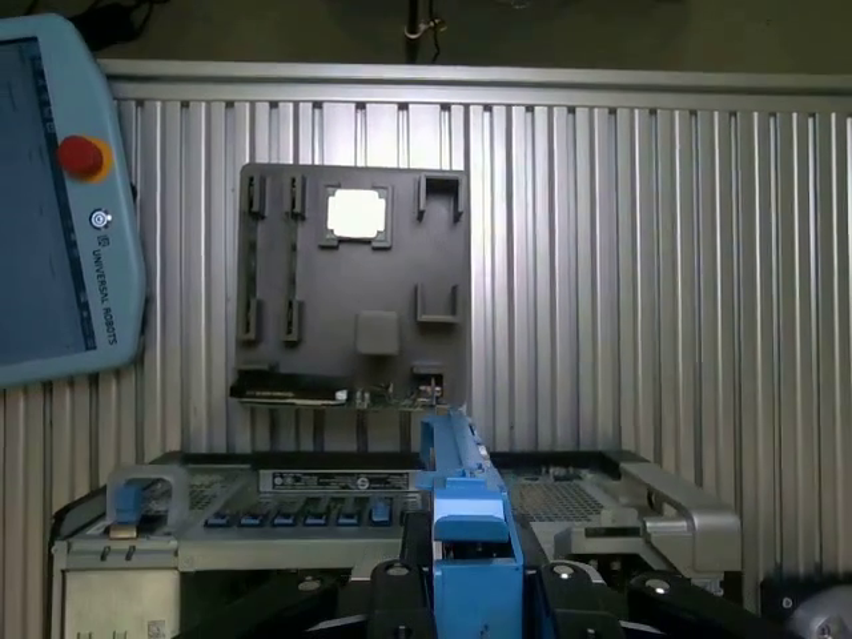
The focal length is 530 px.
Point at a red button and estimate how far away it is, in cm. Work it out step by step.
Position in the image: (81, 159)
Endpoints: (65, 171), (94, 142)
Apparent span = sqrt((94 - 65)^2 + (171 - 142)^2) = 41 px
Physical span: about 3.1 cm
Distance from the camera = focal length * physical span / apparent span = 530 * 3.1 / 41 = 40.1 cm
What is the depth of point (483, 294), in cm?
48.3
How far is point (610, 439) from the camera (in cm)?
48.6
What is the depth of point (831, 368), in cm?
50.0
